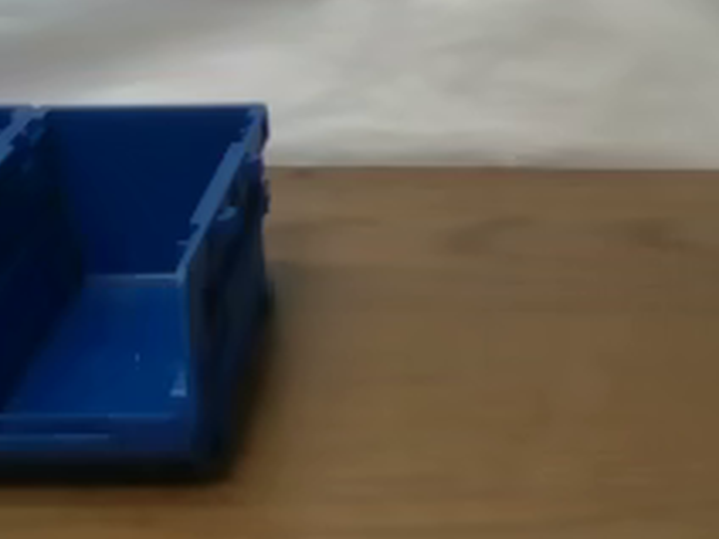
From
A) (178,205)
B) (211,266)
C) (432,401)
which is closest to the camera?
(211,266)

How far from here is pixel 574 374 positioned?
43.0 centimetres

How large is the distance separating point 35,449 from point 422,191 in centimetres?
27.2

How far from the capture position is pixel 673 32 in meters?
0.55

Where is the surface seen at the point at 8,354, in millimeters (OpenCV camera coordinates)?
(-128, 32, 432)

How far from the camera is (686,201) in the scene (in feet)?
1.84

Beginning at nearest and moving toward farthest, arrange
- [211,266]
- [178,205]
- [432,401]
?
[211,266], [432,401], [178,205]

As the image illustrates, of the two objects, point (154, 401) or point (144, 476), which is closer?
point (144, 476)

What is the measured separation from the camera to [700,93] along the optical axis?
0.56 m

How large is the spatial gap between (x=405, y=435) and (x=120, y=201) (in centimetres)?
17.2

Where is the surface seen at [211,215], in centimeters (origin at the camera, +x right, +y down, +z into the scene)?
(-4.8, -1.8, 38.2)

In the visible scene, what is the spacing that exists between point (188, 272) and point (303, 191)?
23.8 cm

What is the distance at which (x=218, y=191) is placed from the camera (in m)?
0.40

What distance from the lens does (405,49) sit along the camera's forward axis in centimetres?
57.1

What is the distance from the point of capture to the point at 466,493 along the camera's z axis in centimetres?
37.0

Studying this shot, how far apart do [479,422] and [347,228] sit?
171mm

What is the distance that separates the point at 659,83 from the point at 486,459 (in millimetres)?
265

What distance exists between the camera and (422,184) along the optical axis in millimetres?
592

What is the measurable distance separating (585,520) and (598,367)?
91 millimetres

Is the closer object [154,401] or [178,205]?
[154,401]

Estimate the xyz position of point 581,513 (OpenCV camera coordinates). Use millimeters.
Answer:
(74, 81, 358)

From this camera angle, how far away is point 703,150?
0.58m

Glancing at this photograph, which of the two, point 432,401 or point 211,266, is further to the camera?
point 432,401
